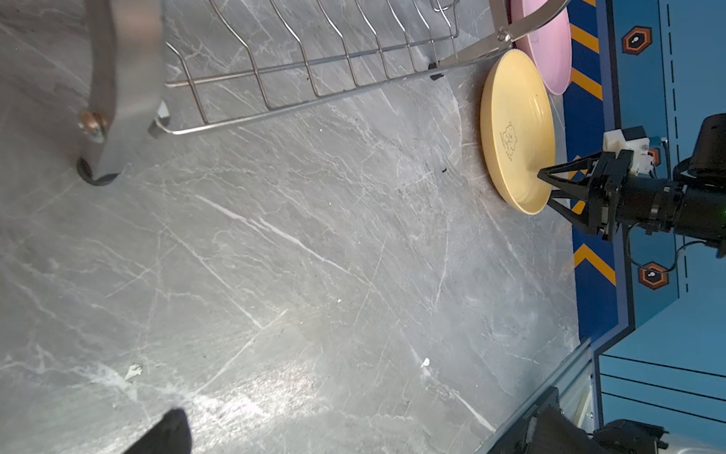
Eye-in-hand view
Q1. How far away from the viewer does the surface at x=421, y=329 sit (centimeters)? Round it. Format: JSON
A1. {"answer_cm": 34}

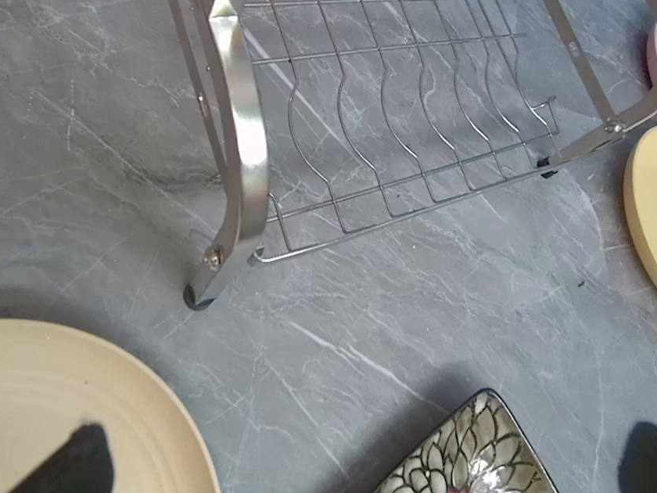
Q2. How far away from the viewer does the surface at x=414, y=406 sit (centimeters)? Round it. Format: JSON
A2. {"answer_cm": 34}

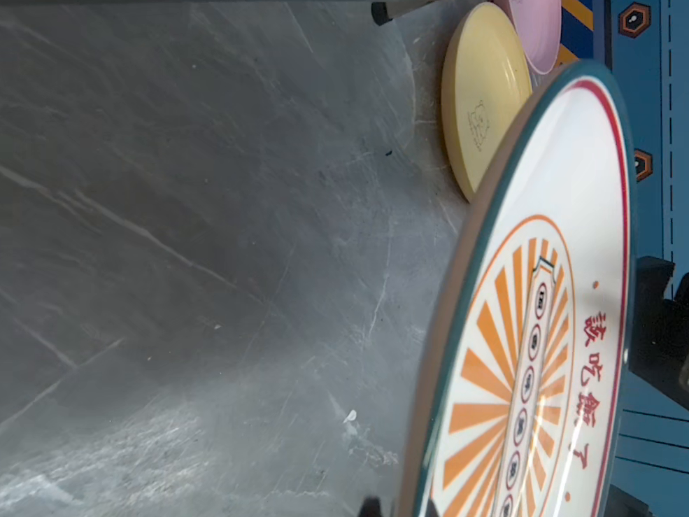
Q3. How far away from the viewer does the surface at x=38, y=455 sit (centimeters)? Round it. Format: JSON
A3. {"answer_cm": 20}

